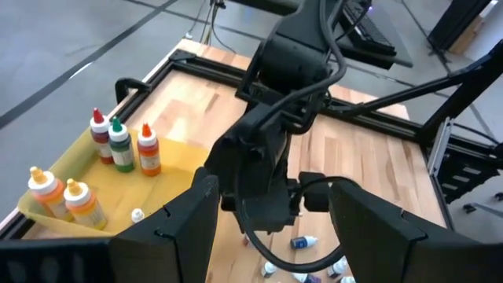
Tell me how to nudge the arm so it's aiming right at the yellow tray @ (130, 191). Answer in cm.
22.9 cm left, 17.5 cm down
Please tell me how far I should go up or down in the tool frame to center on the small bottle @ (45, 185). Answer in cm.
10.3 cm down
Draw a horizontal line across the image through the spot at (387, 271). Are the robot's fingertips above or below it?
above
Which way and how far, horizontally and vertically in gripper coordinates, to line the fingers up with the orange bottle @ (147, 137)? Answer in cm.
18.3 cm left, 7.6 cm down
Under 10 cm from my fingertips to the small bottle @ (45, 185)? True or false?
false
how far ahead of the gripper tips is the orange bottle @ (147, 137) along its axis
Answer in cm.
29.3 cm
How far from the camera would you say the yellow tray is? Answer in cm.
44.5 cm
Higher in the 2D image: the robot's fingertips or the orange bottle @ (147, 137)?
the orange bottle @ (147, 137)
